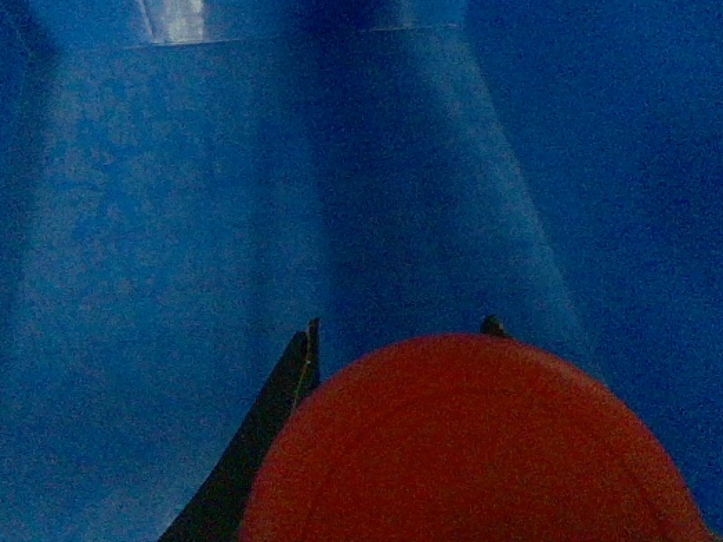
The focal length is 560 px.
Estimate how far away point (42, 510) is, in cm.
24.5
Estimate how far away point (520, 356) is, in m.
0.084
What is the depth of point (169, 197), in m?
0.335
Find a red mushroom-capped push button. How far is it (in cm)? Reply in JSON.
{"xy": [472, 445], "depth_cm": 6.5}
